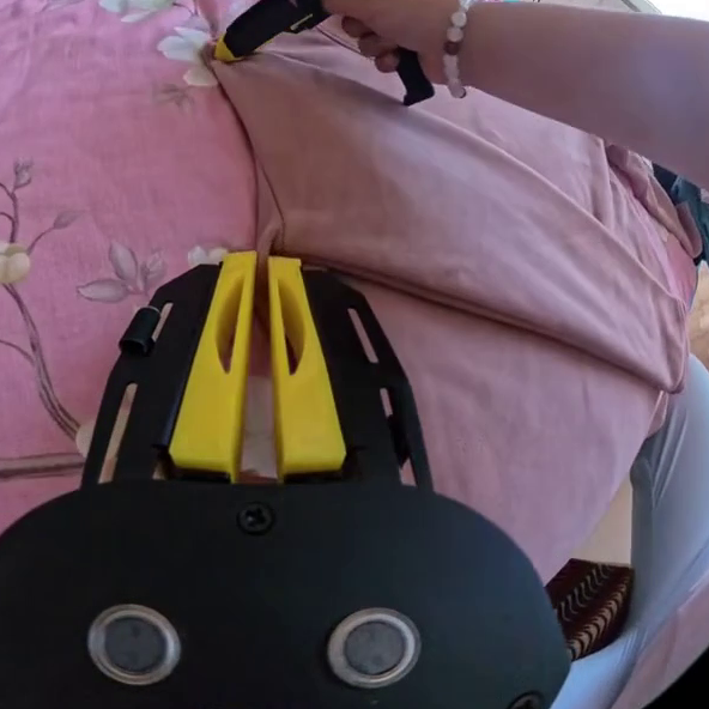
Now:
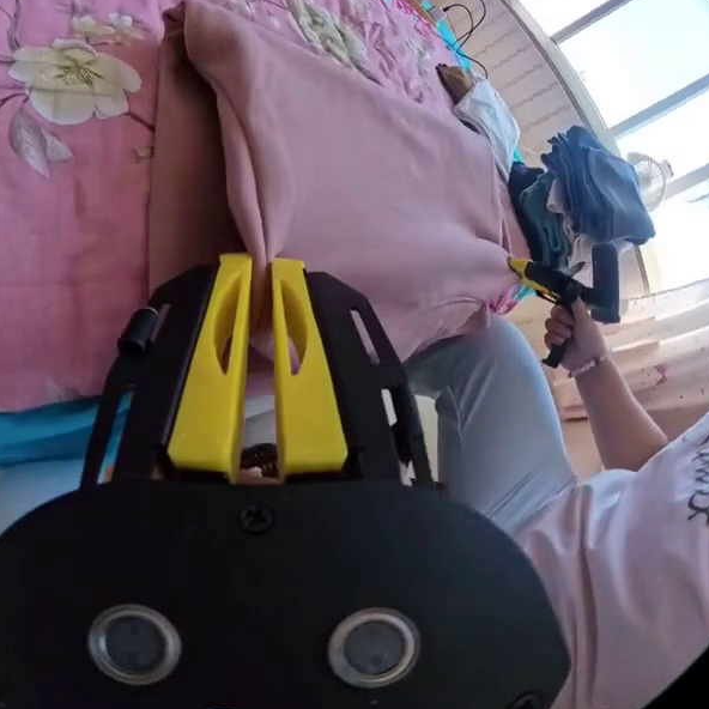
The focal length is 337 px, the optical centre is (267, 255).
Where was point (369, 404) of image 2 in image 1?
on the gripper
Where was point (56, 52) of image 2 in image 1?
hidden
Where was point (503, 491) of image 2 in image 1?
out of view
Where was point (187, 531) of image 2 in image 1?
on the gripper
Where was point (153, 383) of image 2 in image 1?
on the gripper
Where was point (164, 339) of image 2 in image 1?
on the gripper
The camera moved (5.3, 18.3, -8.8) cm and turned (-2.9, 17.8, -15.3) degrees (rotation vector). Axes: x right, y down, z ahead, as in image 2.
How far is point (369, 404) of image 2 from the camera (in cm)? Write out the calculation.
Match in image 1: it moves with the camera, so can't triangulate
Depth ≈ 7.0 cm
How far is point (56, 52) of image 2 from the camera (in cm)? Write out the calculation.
Match in image 1: hidden, so can't triangulate
Depth ≈ 18.8 cm
